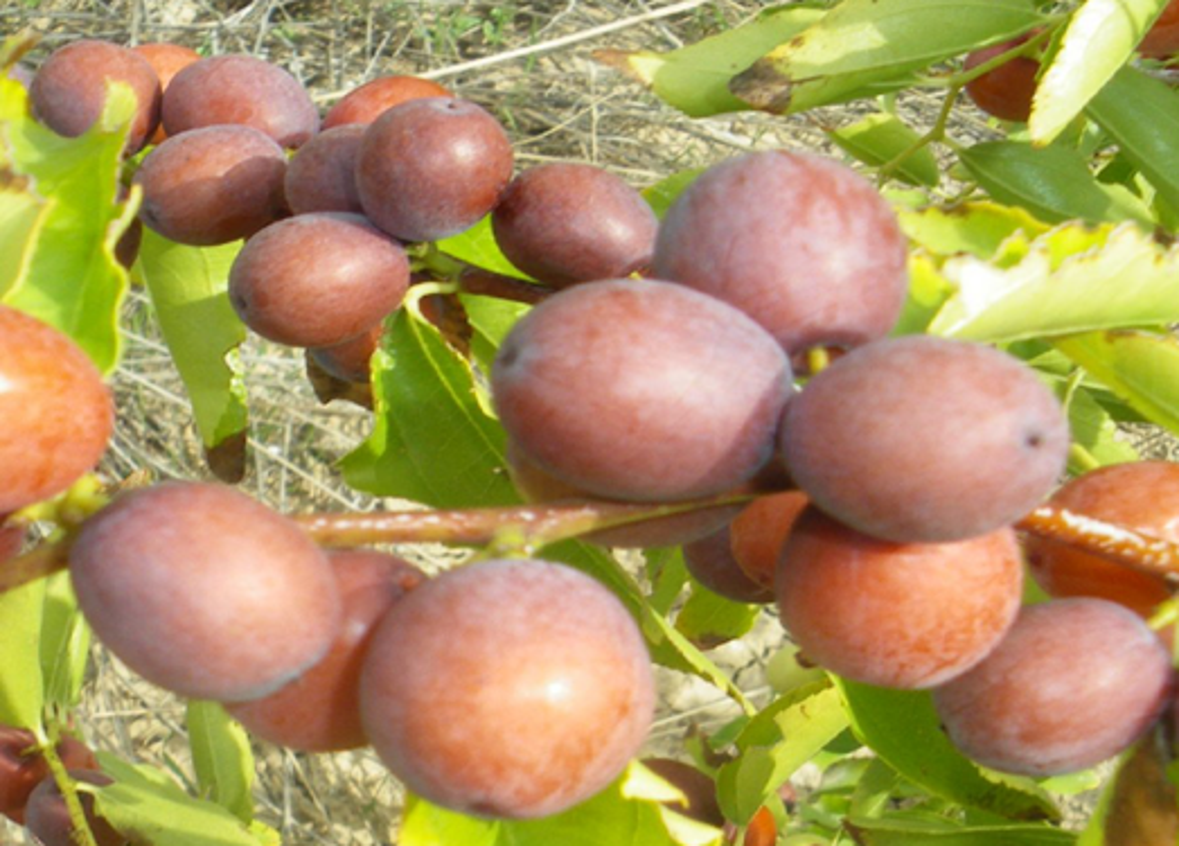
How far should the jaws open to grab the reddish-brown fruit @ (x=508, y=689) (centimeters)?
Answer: about 2.4 cm
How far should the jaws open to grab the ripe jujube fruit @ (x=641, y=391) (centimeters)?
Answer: about 1.8 cm
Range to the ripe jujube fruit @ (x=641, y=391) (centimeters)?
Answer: about 17.1 cm
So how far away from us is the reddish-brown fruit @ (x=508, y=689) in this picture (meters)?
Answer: about 0.165 m
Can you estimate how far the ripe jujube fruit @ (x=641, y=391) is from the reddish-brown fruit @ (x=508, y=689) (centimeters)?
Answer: about 2.7 cm
